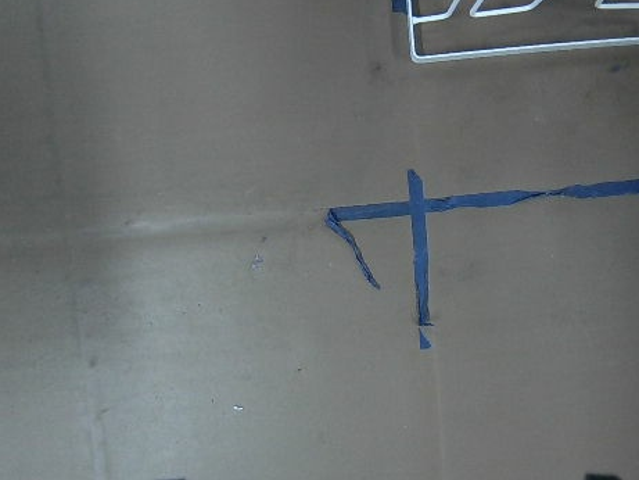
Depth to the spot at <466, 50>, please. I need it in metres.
Somewhere near 0.449 metres.
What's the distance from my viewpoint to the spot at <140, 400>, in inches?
18.6 inches.
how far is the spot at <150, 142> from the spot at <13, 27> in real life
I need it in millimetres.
My estimate is 126 millimetres.
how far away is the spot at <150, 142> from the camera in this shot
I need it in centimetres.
Depth: 46.4 centimetres.
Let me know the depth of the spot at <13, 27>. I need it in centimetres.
It's roughly 46.5 centimetres from the lens.
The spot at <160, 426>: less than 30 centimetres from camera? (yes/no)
No
